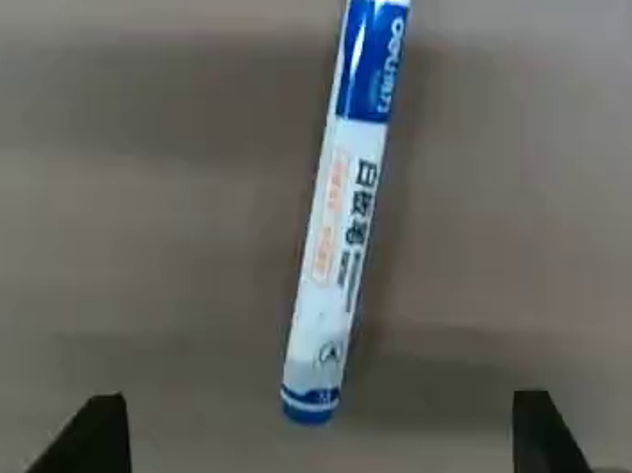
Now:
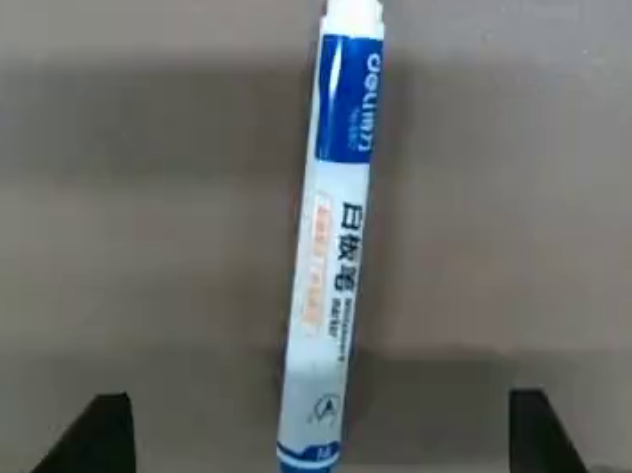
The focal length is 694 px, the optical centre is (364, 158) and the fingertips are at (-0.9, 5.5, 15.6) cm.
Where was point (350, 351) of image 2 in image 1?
[356, 304]
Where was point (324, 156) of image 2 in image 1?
[343, 114]
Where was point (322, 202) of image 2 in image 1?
[339, 157]
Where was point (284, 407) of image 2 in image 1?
[290, 351]
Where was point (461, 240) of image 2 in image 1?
[470, 211]
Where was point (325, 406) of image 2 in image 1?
[329, 352]
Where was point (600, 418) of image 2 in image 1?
[594, 408]
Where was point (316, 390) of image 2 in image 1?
[322, 336]
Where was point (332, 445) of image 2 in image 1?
[333, 390]
